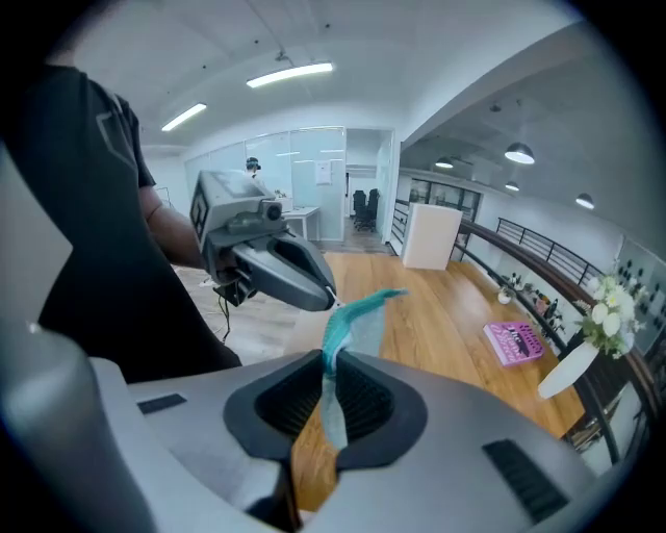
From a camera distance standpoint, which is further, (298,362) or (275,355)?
(275,355)

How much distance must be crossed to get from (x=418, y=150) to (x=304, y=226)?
14.498 feet

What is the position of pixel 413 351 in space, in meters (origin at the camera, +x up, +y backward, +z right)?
(-0.215, -0.383, 0.225)

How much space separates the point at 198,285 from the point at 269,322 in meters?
1.416

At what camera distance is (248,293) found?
17.0cm

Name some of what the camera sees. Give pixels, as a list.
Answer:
- teal fabric (351,323)

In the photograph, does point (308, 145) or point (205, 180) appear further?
point (308, 145)

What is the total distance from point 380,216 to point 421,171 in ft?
8.199

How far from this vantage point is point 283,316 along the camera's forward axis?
4.999 ft

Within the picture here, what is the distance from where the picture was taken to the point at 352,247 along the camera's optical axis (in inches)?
124.74

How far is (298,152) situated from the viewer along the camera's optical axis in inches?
102.94

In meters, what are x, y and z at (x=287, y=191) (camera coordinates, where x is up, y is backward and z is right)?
(1.736, -3.008, -0.938)

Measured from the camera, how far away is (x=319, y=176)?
282.2cm

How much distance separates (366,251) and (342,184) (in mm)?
1413

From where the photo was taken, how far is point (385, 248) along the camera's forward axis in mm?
3150

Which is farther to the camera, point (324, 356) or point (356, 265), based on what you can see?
point (356, 265)

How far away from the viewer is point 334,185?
113.73 inches

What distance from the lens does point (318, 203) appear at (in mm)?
3084
